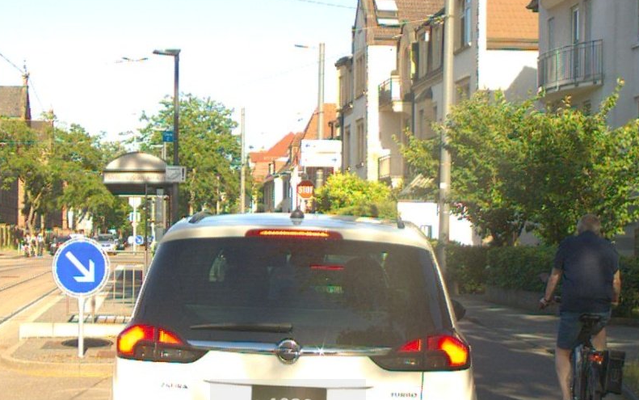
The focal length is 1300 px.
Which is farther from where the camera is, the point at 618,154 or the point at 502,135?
the point at 502,135

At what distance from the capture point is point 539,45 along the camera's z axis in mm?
41844

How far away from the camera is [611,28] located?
35675 millimetres

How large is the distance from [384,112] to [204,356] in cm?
6209

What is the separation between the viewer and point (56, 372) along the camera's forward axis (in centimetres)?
1421

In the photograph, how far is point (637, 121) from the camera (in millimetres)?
35200

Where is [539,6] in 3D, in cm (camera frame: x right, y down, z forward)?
(689, -581, 4184)

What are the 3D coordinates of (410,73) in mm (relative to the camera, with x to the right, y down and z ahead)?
(4437, -5909, 64625)

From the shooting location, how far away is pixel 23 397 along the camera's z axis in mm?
12108

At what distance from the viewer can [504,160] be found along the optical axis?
100 ft

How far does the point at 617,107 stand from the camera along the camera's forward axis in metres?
35.2

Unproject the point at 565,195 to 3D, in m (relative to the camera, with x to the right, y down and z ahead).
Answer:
(5.32, -0.10, 28.71)

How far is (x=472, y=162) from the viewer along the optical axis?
3526 cm

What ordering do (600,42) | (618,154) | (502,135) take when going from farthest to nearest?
(600,42)
(502,135)
(618,154)

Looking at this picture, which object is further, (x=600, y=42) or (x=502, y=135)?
(x=600, y=42)

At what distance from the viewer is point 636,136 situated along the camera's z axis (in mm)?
28836

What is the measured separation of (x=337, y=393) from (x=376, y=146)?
202 feet

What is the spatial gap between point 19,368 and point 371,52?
54.3 metres

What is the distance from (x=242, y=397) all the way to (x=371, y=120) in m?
61.8

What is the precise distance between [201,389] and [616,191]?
2533 centimetres

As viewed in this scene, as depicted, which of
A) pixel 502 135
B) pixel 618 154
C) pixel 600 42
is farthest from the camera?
pixel 600 42

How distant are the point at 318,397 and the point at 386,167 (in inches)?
2432
